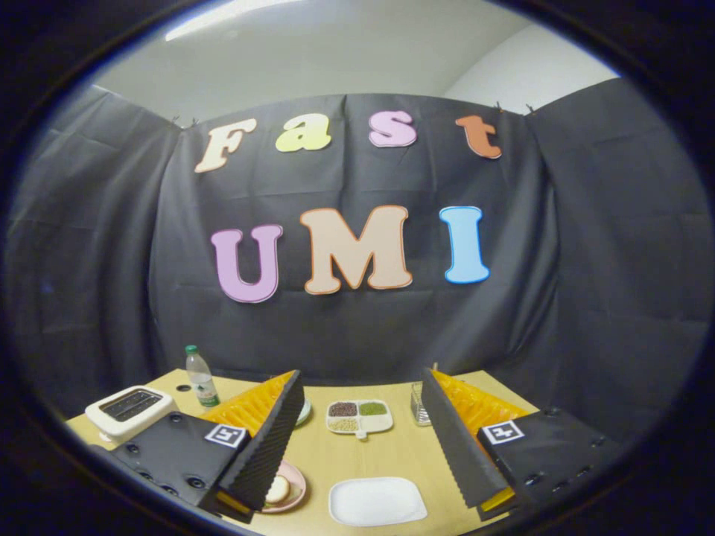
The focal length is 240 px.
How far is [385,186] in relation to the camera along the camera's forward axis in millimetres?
855

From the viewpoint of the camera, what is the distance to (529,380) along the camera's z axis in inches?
28.23

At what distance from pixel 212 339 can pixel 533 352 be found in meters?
1.300

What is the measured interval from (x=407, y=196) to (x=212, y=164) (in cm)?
87.2

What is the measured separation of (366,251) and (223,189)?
67.3 cm

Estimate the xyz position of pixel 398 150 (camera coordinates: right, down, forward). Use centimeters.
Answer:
(15.6, -53.8, 86.1)

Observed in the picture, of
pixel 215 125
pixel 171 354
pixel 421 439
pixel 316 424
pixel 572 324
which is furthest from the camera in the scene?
pixel 215 125

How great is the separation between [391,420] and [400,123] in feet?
3.945

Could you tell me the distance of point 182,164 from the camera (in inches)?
33.38

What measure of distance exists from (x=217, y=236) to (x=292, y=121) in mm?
658

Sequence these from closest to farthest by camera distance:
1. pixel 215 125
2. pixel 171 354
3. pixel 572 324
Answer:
pixel 572 324, pixel 171 354, pixel 215 125

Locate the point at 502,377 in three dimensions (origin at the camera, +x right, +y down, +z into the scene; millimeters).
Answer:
(576, 496, 758)

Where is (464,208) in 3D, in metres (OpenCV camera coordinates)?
(0.397, -0.259, 0.831)

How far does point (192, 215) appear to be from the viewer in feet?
2.777

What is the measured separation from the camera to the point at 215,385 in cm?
65.3

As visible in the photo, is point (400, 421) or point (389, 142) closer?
point (400, 421)

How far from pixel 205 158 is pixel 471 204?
1179 mm

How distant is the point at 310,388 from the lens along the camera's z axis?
71.5 centimetres

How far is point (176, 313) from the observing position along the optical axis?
2.683 feet

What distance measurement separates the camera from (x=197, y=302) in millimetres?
837

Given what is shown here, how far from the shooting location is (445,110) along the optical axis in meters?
0.862

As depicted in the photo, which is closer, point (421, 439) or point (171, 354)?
point (421, 439)
